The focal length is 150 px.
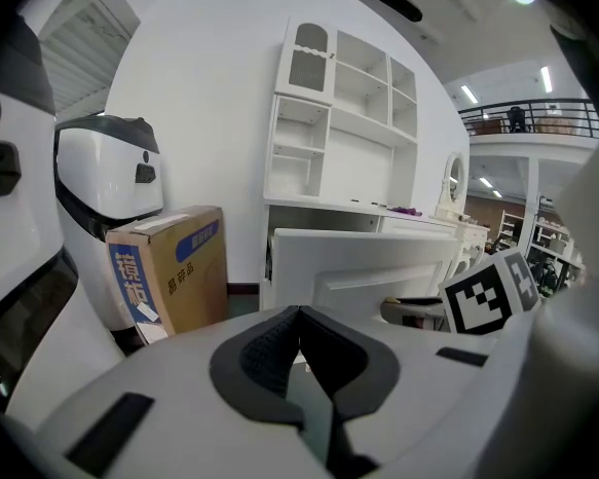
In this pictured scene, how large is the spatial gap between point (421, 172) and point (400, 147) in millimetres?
442

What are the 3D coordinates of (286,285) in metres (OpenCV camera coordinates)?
(-0.015, 0.054, 0.177)

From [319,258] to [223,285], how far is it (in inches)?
35.57

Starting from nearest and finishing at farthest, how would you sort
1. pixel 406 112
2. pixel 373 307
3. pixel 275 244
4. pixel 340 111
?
pixel 275 244 → pixel 373 307 → pixel 340 111 → pixel 406 112

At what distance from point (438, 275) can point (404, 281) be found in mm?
128

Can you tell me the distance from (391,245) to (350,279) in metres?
0.074

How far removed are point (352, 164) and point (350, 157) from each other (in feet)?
0.175

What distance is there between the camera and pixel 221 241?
0.818 metres

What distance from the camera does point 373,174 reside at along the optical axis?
106.5cm

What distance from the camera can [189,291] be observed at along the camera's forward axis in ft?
1.448

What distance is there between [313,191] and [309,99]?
48.9 centimetres

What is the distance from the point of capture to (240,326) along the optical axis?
0.255 ft

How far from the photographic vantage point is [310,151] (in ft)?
2.342

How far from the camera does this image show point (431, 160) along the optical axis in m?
1.170

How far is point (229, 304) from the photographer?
989mm

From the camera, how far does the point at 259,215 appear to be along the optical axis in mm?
929

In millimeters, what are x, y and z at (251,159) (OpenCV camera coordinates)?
(-281, -463, 814)

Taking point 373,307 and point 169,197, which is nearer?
point 373,307

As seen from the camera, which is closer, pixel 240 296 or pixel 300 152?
pixel 300 152

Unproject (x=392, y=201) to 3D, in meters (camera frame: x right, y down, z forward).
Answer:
(0.738, -0.290, 1.096)

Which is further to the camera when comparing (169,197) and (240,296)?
(240,296)

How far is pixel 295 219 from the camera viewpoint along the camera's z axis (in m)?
0.794

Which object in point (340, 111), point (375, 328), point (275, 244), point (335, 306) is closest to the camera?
point (375, 328)
